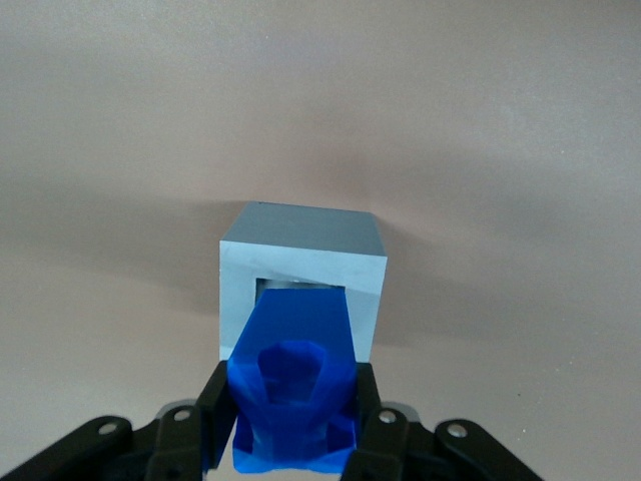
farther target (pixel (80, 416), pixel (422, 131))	Pixel (80, 416)
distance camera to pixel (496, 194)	275 mm
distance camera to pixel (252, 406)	133 mm
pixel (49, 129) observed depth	257 mm
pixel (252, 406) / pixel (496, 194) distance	224 mm
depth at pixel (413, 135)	260 mm
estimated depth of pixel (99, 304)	306 mm
